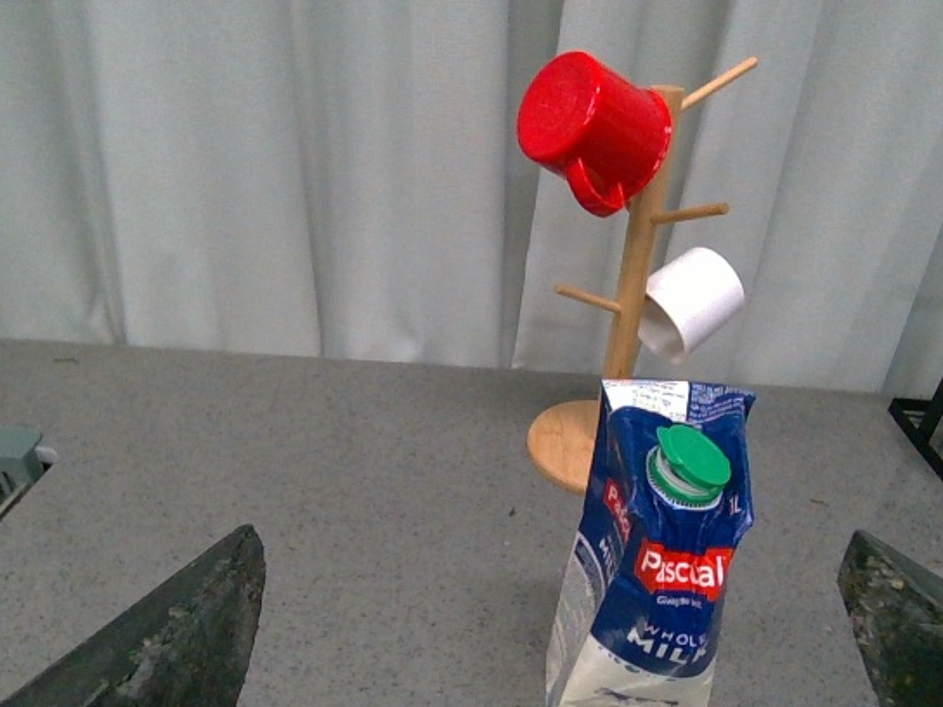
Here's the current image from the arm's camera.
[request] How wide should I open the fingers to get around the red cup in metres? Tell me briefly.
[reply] Around 0.093 metres across.
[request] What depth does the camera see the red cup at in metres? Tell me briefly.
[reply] 0.391 metres, roughly.
